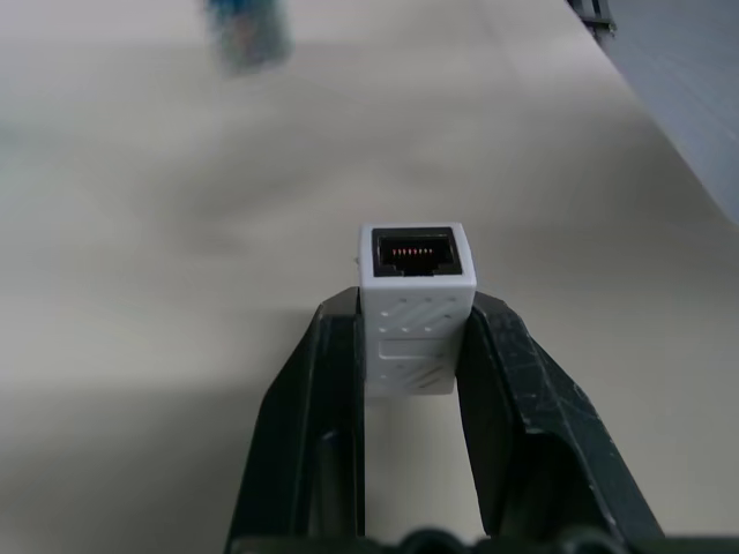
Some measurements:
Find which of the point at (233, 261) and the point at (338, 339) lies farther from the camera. point at (233, 261)
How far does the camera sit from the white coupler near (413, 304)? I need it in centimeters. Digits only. 8.2
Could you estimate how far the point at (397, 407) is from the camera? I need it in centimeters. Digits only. 9.9
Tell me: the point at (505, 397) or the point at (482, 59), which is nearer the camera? point at (505, 397)
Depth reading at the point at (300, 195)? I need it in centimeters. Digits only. 15.3
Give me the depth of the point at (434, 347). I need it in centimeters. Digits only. 8.9
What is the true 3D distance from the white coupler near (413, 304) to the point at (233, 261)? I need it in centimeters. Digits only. 7.3
